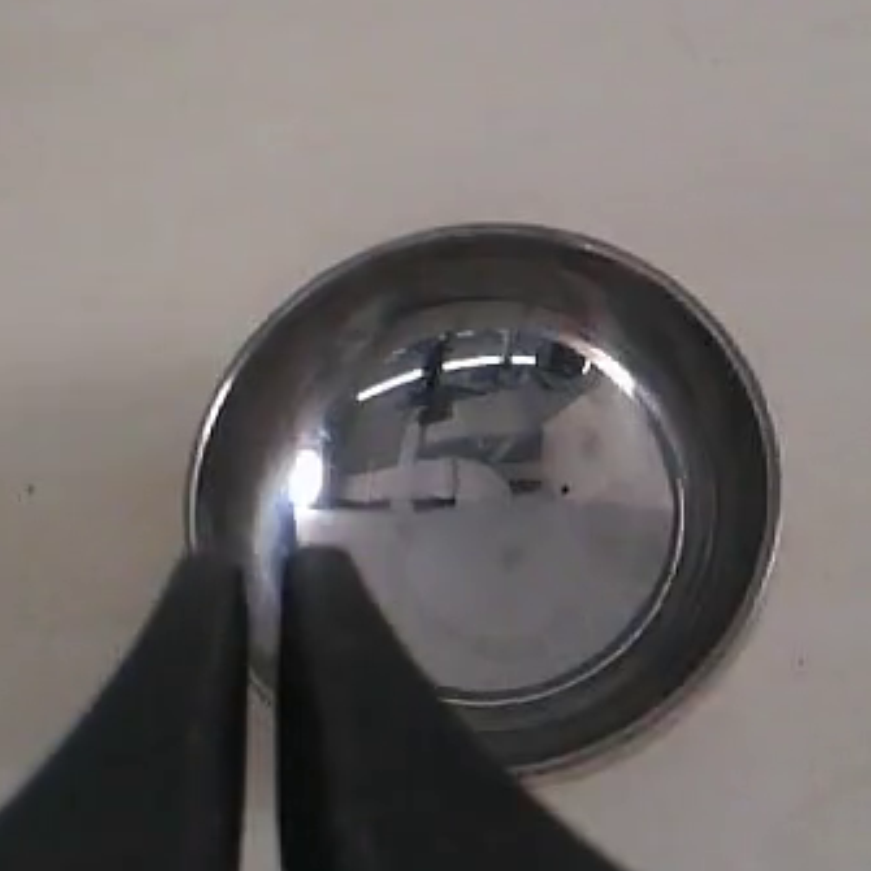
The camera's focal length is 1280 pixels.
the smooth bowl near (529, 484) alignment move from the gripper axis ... right 7.3 cm, down 9.2 cm
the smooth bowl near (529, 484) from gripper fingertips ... 23.0 cm
